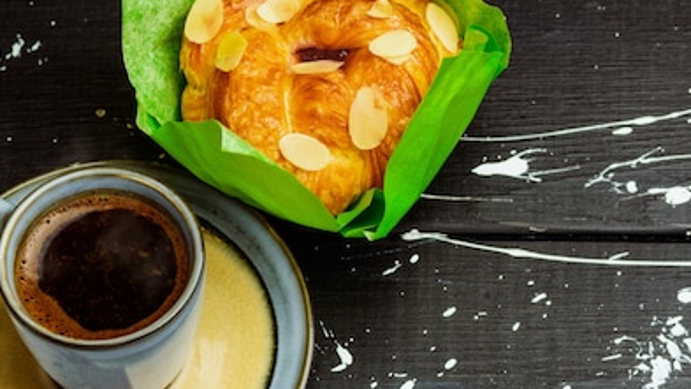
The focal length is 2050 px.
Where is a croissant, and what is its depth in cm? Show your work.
Pixel: (317, 66)
Endpoints: (180, 62), (458, 51)
Apparent size = sqrt((458 - 180)**2 + (62 - 51)**2) = 278 px
Physical size ~ 9.1 cm
Distance = focal length * physical size / apparent size = 2050 * 9.1 / 278 = 67.1 cm
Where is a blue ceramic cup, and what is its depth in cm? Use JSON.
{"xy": [87, 284], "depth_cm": 62.8}
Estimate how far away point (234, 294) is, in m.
0.675
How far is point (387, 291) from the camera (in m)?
0.695
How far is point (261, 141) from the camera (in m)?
0.664
